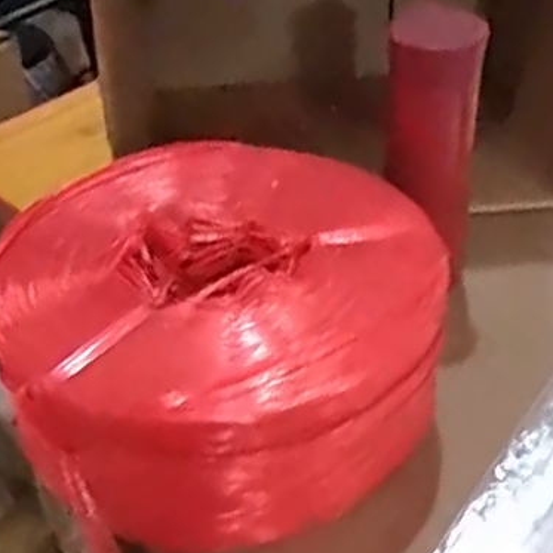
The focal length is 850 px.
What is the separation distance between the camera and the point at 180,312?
1.675 ft

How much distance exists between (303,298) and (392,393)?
0.08 metres

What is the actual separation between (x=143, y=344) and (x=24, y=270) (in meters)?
0.12

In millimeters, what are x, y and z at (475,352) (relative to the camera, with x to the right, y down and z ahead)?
(151, 57, 655)

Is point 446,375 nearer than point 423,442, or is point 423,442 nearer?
point 423,442

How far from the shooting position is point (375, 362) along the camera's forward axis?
1.581 ft

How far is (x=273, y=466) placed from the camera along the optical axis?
497 millimetres

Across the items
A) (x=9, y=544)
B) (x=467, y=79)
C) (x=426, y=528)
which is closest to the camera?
(x=426, y=528)

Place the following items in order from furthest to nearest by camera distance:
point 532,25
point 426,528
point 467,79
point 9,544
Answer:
1. point 9,544
2. point 532,25
3. point 467,79
4. point 426,528

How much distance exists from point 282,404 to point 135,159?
0.25 m

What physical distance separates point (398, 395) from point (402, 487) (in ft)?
0.25

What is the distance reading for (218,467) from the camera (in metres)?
0.48

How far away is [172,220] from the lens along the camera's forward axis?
57.5 cm

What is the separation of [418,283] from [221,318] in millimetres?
121

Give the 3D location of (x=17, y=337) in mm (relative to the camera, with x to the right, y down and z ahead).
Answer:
(-162, 38, 532)

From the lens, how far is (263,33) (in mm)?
925

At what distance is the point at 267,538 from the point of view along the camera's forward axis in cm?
53.6

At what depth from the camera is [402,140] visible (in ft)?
2.09

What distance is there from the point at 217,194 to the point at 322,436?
0.19 m

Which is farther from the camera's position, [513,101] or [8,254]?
[513,101]

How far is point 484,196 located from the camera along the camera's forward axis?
774 mm

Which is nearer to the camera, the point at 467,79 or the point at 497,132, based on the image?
the point at 467,79

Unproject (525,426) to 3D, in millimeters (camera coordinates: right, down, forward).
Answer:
(160, 96, 557)
